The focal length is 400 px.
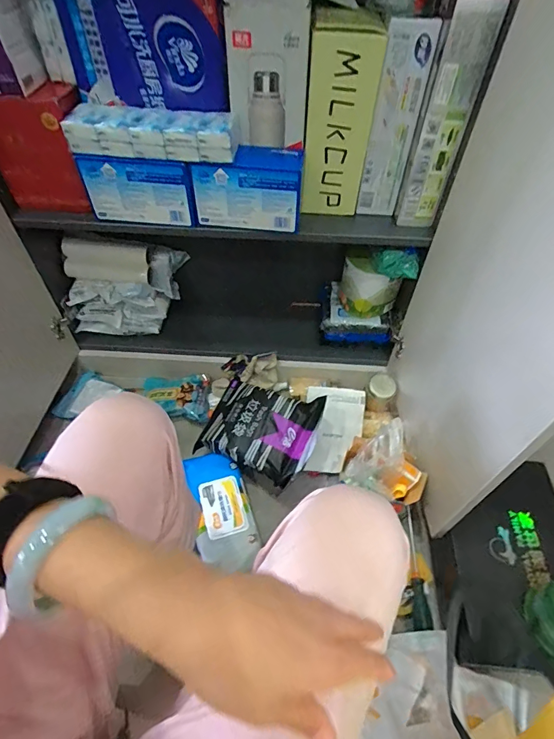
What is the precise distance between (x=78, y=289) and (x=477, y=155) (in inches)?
31.63

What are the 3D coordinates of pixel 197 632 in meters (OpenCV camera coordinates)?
(-0.038, 0.126, 0.192)

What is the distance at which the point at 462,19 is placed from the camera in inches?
20.84

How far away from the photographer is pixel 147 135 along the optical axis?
1.982 ft

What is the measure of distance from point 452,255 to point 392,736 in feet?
2.488

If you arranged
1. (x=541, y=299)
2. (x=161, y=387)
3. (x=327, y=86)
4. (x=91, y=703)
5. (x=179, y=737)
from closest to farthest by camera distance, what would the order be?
(x=179, y=737) < (x=91, y=703) < (x=327, y=86) < (x=541, y=299) < (x=161, y=387)

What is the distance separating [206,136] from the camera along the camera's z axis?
0.599 m

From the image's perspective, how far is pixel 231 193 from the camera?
2.214ft

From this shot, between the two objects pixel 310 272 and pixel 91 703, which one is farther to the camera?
pixel 310 272

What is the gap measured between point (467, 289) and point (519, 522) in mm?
429

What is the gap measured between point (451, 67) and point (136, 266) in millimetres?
694

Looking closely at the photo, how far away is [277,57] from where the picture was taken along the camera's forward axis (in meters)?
0.596

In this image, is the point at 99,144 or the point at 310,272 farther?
the point at 310,272

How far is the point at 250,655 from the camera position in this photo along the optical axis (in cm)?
19.4

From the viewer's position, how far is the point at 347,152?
69.0 centimetres

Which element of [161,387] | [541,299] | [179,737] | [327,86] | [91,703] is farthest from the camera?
[161,387]

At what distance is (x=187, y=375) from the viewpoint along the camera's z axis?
1.016 m

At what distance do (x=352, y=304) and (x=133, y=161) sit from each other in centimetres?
53.8

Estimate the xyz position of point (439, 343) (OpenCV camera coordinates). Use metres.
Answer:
(0.336, -0.053, 0.827)

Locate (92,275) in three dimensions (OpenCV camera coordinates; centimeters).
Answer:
(-42.2, -21.3, 91.4)

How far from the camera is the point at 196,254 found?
38.59 inches

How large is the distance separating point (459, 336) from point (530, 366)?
0.144 metres

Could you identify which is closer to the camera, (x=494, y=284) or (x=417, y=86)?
(x=417, y=86)
